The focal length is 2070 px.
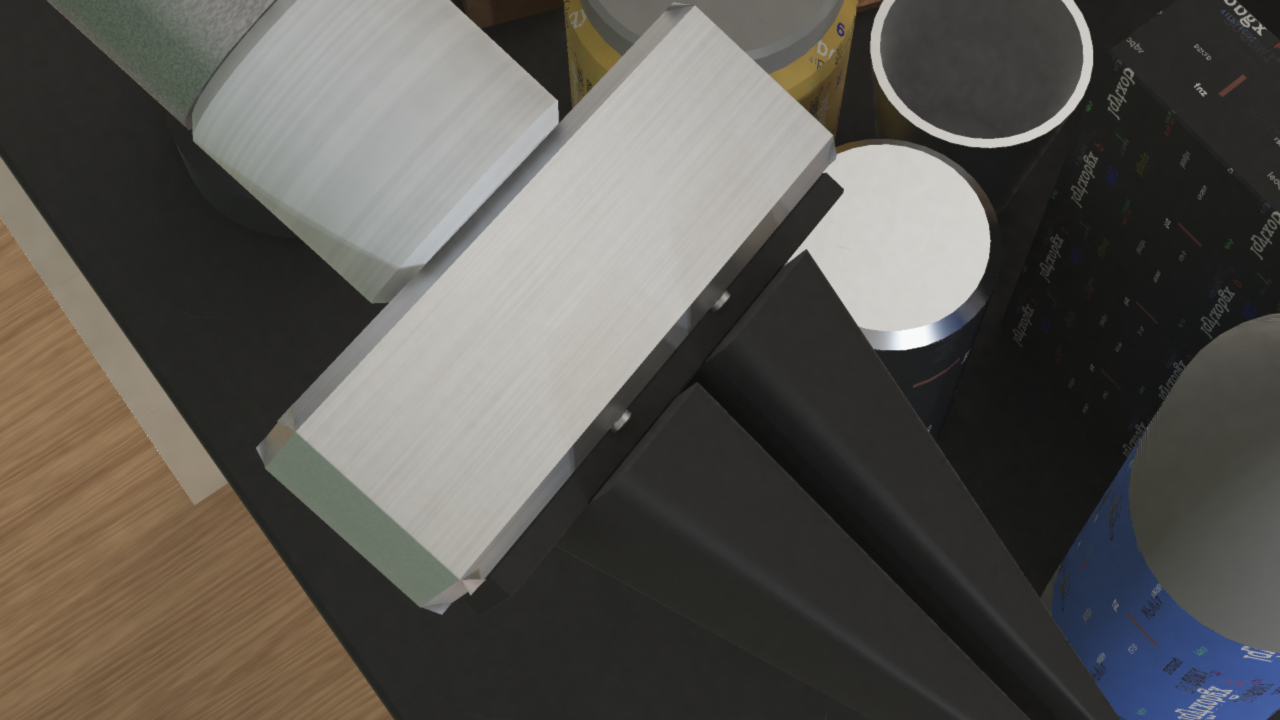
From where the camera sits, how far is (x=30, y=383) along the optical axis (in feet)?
5.48

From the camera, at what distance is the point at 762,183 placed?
412 millimetres

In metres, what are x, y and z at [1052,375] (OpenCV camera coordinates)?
(0.138, 0.005, 0.691)

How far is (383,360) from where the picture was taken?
0.37 m

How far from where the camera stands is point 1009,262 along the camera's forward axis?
71.1cm

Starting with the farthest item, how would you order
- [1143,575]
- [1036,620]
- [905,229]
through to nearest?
[905,229] > [1143,575] > [1036,620]

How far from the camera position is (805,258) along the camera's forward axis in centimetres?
39.9

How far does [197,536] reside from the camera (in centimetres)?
161.9

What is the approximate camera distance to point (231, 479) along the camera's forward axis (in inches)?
26.97

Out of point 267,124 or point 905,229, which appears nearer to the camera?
point 267,124

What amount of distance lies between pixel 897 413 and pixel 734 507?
0.140 feet

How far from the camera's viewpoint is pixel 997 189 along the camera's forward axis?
0.68 m

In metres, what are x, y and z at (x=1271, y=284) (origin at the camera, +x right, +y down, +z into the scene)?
(0.164, -0.020, 0.538)

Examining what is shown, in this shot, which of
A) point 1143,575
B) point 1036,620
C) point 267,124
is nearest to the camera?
point 267,124

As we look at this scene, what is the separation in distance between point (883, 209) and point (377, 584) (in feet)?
0.69

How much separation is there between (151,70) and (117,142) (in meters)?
0.36

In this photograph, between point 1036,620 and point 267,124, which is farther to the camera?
point 1036,620

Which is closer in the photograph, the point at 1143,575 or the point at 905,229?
the point at 1143,575

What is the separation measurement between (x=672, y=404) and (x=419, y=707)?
0.29 metres

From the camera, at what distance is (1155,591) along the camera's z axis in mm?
518

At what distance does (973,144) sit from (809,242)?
87mm

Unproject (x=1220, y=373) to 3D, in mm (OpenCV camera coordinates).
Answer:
(134, 3, 477)

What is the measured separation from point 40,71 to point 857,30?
294 mm
